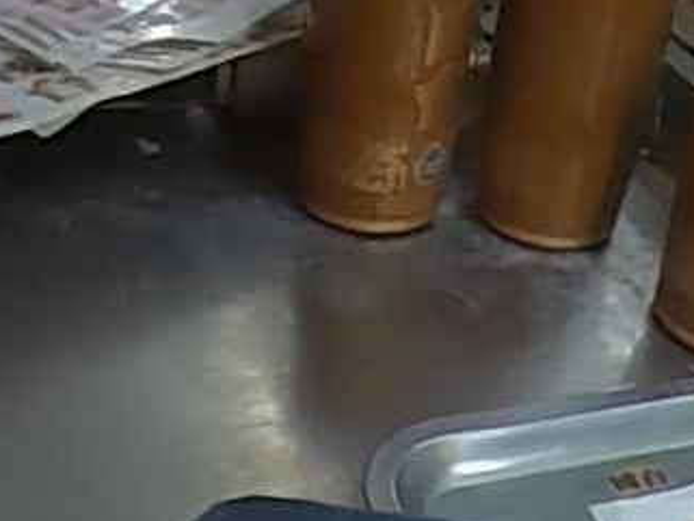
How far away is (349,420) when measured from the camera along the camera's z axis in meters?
0.55

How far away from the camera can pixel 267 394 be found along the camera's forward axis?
521mm

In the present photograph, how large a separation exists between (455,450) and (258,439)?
0.261ft

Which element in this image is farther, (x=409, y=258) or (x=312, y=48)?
(x=312, y=48)

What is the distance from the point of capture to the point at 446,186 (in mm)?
664

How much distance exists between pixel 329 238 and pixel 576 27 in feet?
0.55

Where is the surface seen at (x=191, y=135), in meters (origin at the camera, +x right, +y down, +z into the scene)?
(-0.097, -0.078, 0.785)

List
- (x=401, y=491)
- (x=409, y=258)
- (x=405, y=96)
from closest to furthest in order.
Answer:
(x=401, y=491) < (x=409, y=258) < (x=405, y=96)

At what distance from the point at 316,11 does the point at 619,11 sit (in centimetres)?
17.4

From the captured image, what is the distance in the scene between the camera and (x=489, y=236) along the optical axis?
65.2 centimetres

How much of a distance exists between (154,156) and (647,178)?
0.28 meters

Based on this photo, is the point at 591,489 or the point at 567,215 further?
the point at 567,215

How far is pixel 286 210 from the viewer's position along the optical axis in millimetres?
665

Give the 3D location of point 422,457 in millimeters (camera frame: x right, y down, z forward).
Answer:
(29, 75, 473)

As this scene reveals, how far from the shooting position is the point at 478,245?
2.120 ft

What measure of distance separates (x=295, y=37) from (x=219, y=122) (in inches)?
3.80

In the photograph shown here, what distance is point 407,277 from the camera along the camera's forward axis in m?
0.61

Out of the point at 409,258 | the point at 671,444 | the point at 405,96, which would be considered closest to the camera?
the point at 671,444

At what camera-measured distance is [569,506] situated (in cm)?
48.1

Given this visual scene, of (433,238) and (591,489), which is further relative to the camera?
(433,238)

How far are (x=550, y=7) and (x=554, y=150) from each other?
73 mm

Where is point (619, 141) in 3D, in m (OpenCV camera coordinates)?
(0.145, -0.063, 0.658)

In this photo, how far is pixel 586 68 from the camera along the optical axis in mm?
637
